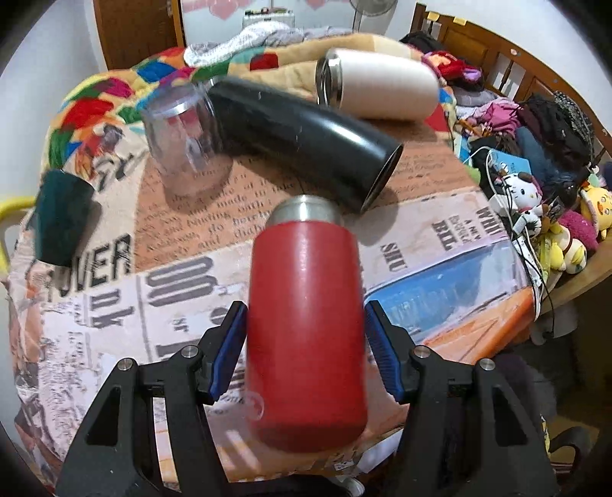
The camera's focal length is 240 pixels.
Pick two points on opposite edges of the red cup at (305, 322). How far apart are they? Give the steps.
Physical span ~ 5.2 cm
Endpoints: (246, 325), (364, 321)
Span in the image = sqrt((364 - 246)**2 + (325 - 321)**2) = 118 px
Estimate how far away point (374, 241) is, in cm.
17.8
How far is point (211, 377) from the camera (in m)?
0.064
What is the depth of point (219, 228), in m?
0.177
